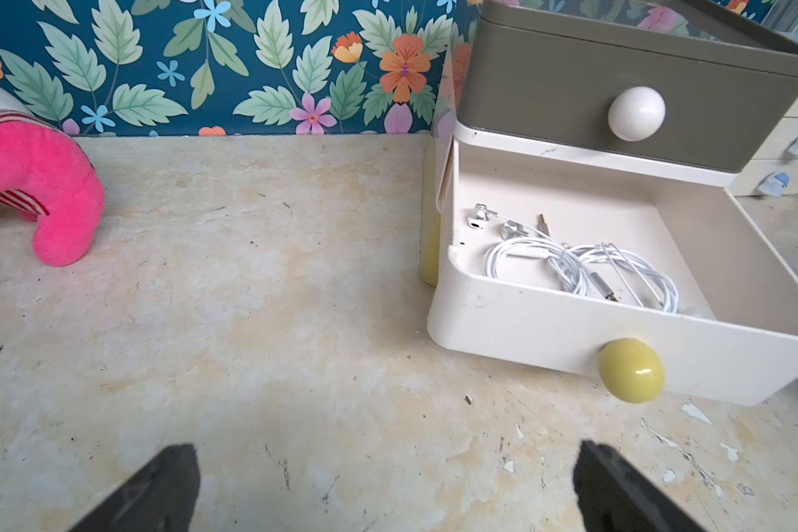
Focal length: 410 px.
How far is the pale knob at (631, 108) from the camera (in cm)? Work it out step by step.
True size ≈ 2.8 cm
Edge pixels: (618, 95), (654, 131)
Size in pixels = sqrt((654 - 618)^2 + (131 - 95)^2) = 51 px
Distance from the camera = focal length * true size / size in pixels = 410 * 2.8 / 51 = 22.5 cm
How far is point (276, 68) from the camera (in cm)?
50.8
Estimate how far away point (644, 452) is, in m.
0.28
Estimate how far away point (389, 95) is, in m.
0.56
